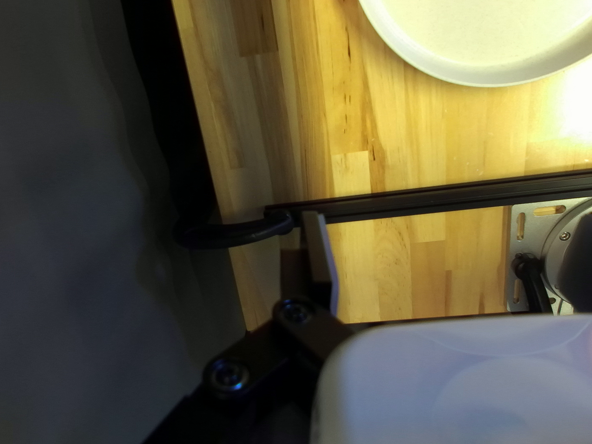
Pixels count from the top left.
Seen from the camera, the spot at <115, 373> lies at a depth of 40 centimeters.
The estimated depth of the spot at <48, 181> from the camera is 35 centimeters.
The 3D distance between the spot at <115, 373> and the spot at <454, 375> comes to 40 centimeters.
The distance of the spot at <77, 73> from the spot at <48, 181> is about 12 centimeters.
From the look of it, the spot at <273, 277> is 48 centimeters from the camera.
Between the spot at <9, 60> and the spot at <512, 109>, the one that lies farther from the camera is the spot at <512, 109>.
The spot at <77, 73> is at a depth of 40 centimeters.
